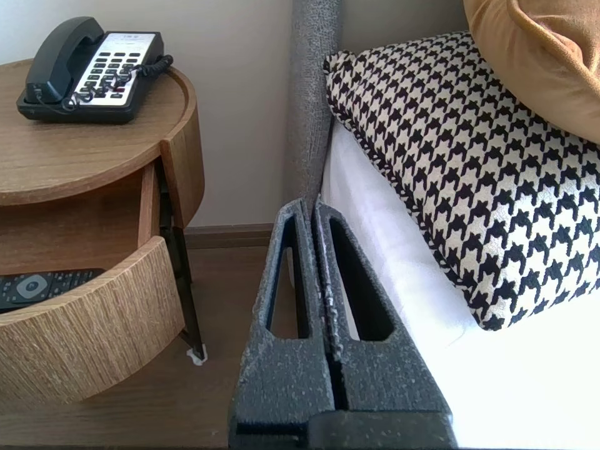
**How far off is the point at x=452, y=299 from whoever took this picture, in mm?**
341 mm.

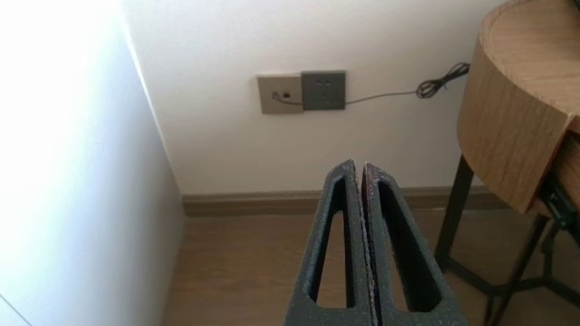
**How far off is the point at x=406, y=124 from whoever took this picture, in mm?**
975 mm.

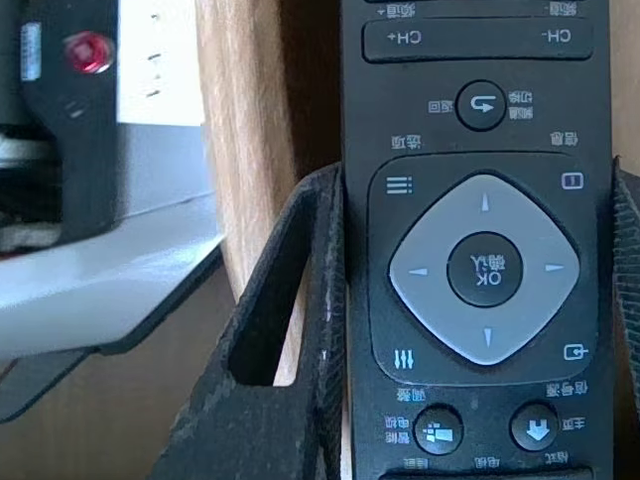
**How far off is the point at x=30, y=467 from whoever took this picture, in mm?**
827 mm.

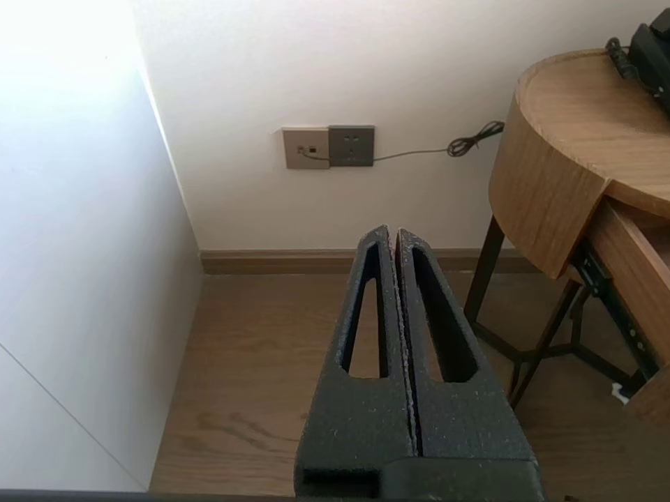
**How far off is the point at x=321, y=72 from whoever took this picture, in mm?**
800 mm.

